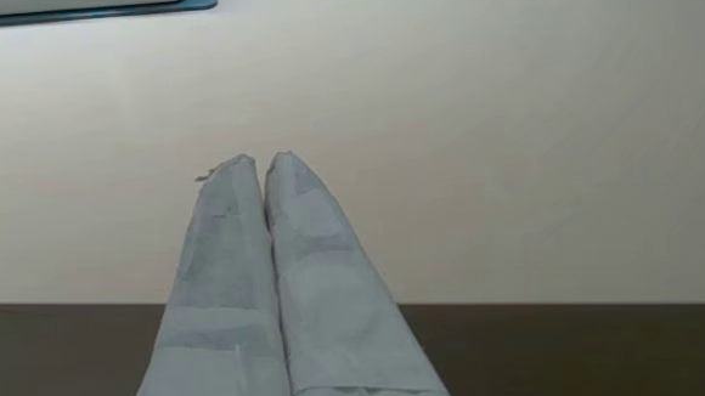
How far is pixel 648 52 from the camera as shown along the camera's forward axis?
0.591m

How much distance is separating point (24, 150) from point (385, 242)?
0.753 feet

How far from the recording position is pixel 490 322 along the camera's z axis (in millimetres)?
412

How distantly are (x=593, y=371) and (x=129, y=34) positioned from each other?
38.5 cm

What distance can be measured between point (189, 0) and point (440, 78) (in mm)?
208

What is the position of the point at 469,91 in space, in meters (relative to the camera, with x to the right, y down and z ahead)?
(0.072, -0.069, 0.544)

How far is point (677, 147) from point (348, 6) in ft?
0.825

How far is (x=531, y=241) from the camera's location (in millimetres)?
441

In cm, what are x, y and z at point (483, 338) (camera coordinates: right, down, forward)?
(6.3, 7.1, 42.0)

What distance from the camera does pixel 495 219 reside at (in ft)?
1.485

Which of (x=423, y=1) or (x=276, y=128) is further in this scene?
(x=423, y=1)

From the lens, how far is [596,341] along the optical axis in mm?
432

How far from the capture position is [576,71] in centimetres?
57.1

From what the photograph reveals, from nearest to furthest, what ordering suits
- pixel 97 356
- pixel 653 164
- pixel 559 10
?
pixel 97 356 < pixel 653 164 < pixel 559 10

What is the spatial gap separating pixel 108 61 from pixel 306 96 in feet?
0.486

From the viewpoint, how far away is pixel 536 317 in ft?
1.351

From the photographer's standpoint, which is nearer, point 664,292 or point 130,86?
point 664,292

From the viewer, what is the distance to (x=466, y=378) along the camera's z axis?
44.6 cm

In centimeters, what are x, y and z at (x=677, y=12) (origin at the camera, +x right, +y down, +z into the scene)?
(22.9, -13.4, 63.8)

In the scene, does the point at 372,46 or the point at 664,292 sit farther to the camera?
the point at 372,46

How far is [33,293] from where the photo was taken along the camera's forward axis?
38.4 centimetres

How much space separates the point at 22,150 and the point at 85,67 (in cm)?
10.0

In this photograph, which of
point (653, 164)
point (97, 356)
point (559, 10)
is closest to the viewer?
point (97, 356)
